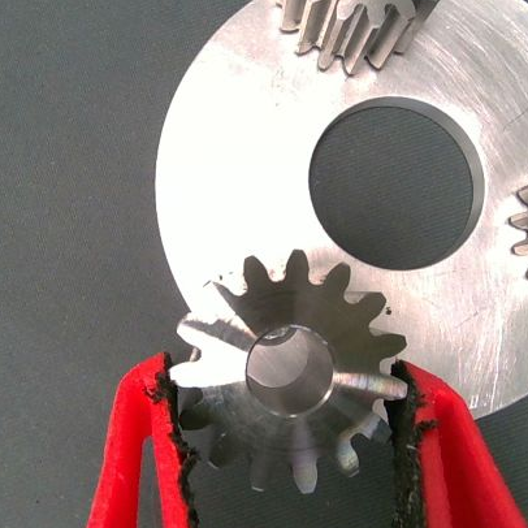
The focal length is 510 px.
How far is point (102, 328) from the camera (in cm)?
14.4
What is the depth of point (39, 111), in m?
0.150
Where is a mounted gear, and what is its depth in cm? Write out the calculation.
Pixel: (289, 355)
Edge pixels: (213, 464), (347, 301)
Size in pixels = √((347 − 213)² + (464 − 301)²) = 211 px
True size ≈ 3.6 cm
Depth = focal length × true size / size in pixels = 510 × 3.6 / 211 = 8.7 cm
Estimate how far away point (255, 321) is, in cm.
8.6
